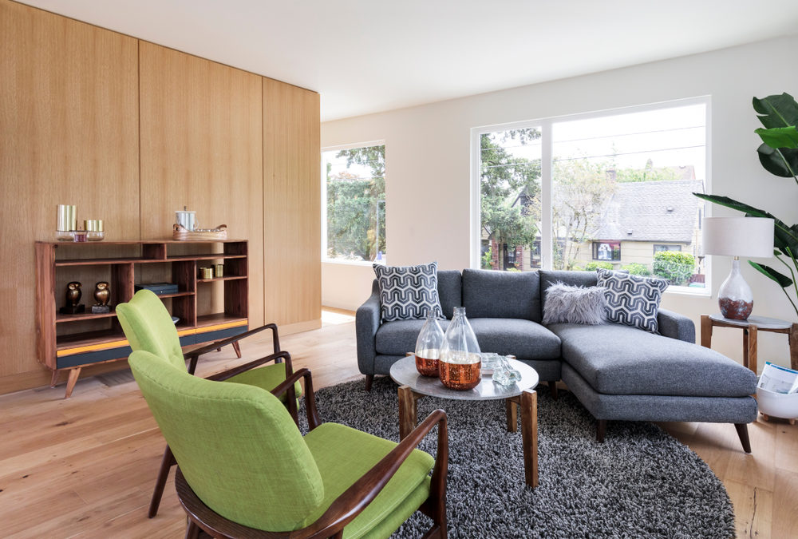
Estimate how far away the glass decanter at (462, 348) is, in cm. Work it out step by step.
Opposite edges: (460, 307), (460, 390)
Actual size ~ 37.1 cm
Apparent size = 390 - 307 = 83 px
Focal length ~ 470 px
Distance from the camera = focal length * actual size / apparent size = 470 * 37.1 / 83 = 210.1 cm
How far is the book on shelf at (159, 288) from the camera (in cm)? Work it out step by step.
Opposite edges: (134, 289), (178, 287)
Actual size ~ 36.3 cm
Apparent size = sqrt((178 - 134)**2 + (289 - 287)**2) = 44 px
Distance from the camera = focal length * actual size / apparent size = 470 * 36.3 / 44 = 387.8 cm
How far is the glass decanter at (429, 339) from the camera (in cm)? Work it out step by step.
Opposite edges: (434, 308), (425, 376)
Actual size ~ 32.4 cm
Apparent size = sqrt((434 - 425)**2 + (376 - 308)**2) = 69 px
Distance from the camera = focal length * actual size / apparent size = 470 * 32.4 / 69 = 220.7 cm
